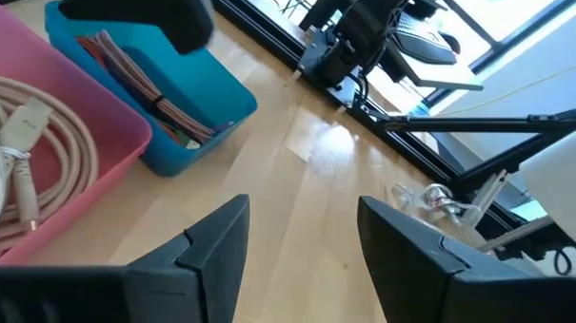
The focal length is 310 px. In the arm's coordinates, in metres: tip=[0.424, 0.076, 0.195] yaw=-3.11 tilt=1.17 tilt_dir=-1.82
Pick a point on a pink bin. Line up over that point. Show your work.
Pink bin: pixel (9, 53)
Spot straight below the gripper: below the image
Gap right in the image ~ -0.177 m
Gap up in the image ~ 0.183 m
Image right, in the arm's axes = (cos(yaw), sin(yaw)) = (cos(-3.11), sin(-3.11)) = (-1.000, -0.032)
Image up, in the arm's axes = (-sin(yaw), cos(yaw)) = (0.032, -1.000)
Move = gap right * image right + gap up * image up = -0.177 * (-1.000, -0.032) + 0.183 * (0.032, -1.000) = (0.183, -0.177) m
Goal = tip + move = (0.424, 0.076) + (0.183, -0.177) = (0.607, -0.101) m
Distance to move = sqrt(0.183**2 + (-0.177)**2) = 0.255 m
Lined up already (within 0.02 m)? 0.255 >= 0.02, so no
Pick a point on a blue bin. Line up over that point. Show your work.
Blue bin: pixel (196, 84)
Spot straight below the gripper: below the image
Gap right in the image ~ -0.019 m
Gap up in the image ~ 0.268 m
Image right, in the arm's axes = (cos(yaw), sin(yaw)) = (cos(-3.11), sin(-3.11)) = (-1.000, -0.032)
Image up, in the arm's axes = (-sin(yaw), cos(yaw)) = (0.032, -1.000)
Move = gap right * image right + gap up * image up = -0.019 * (-1.000, -0.032) + 0.268 * (0.032, -1.000) = (0.028, -0.267) m
Goal = tip + move = (0.424, 0.076) + (0.028, -0.267) = (0.452, -0.191) m
Distance to move = sqrt(0.028**2 + (-0.267)**2) = 0.268 m
Lined up already (within 0.02 m)? 0.268 >= 0.02, so no
